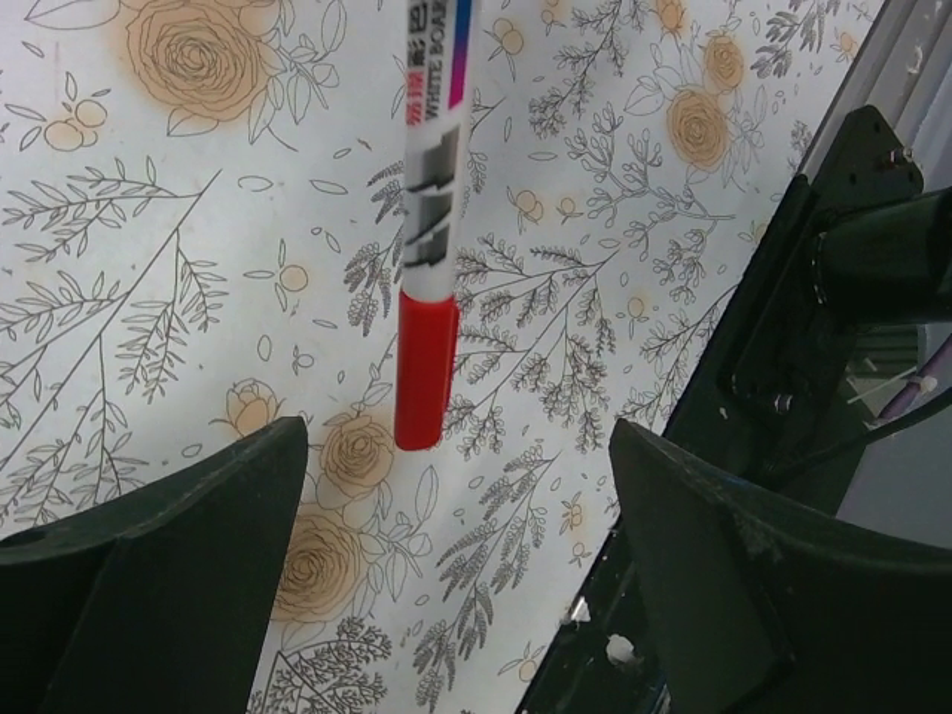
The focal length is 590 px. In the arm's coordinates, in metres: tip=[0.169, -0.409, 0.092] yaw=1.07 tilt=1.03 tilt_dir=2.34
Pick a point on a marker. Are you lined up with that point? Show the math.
Marker: at (438, 23)
Spot straight below the gripper: (376, 426)
Gap right in the image ~ -0.037 m (measured in the arm's xy plane; from this camera angle, the point appears right of the landing spot)
Gap up in the image ~ 0.057 m
Image right, in the arm's axes = (cos(yaw), sin(yaw)) = (cos(1.07), sin(1.07)) = (0.480, 0.877)
Image up, in the arm's axes = (-sin(yaw), cos(yaw)) = (-0.877, 0.480)
Move = gap right * image right + gap up * image up = -0.037 * (0.480, 0.877) + 0.057 * (-0.877, 0.480) = (-0.068, -0.005) m
Goal = tip + move = (0.169, -0.409) + (-0.068, -0.005) = (0.101, -0.414) m
Length of the move = sqrt((-0.068)**2 + (-0.005)**2) = 0.068 m
Lined up (within 0.02 m)? 0.068 >= 0.02, so no
